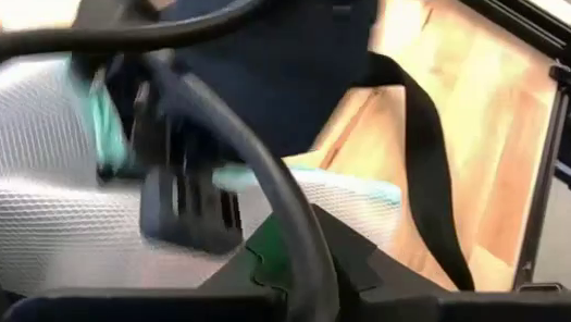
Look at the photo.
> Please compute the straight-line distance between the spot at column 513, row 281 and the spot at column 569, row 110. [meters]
0.31 m
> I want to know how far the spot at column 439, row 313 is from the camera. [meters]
0.04 m
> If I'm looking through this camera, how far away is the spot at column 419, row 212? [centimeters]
39 cm
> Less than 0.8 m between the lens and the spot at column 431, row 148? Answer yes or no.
yes
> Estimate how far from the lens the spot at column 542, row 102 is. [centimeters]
52 cm
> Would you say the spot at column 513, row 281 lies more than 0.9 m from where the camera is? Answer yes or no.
no
